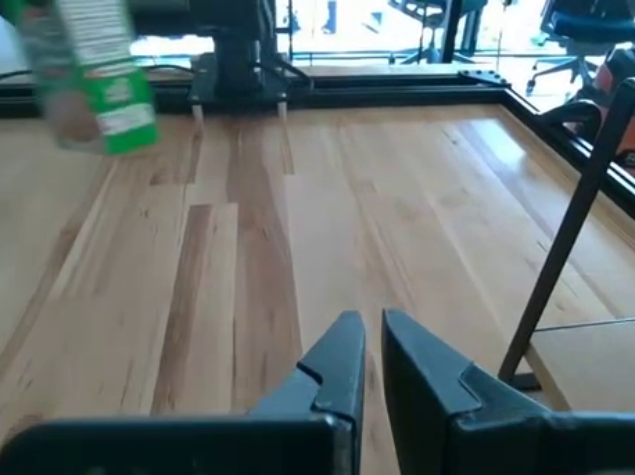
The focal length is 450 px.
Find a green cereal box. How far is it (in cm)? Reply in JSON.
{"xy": [74, 32], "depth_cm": 27.2}
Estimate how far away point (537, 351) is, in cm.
23.7
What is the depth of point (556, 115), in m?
0.541
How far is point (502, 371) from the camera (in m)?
0.266
